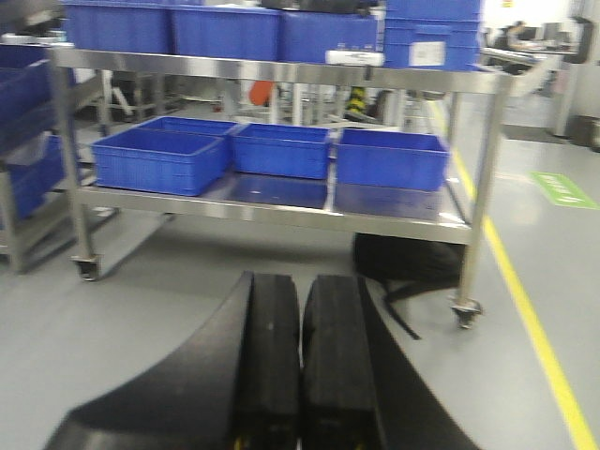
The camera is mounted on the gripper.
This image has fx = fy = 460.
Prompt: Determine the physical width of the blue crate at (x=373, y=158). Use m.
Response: 0.384

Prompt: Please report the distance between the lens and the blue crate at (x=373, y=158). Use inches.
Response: 66.1

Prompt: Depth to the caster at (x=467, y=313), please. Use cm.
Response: 170.3

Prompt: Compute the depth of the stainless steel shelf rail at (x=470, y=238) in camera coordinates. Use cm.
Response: 149.3

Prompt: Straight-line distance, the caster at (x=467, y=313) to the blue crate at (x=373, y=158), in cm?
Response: 66.1

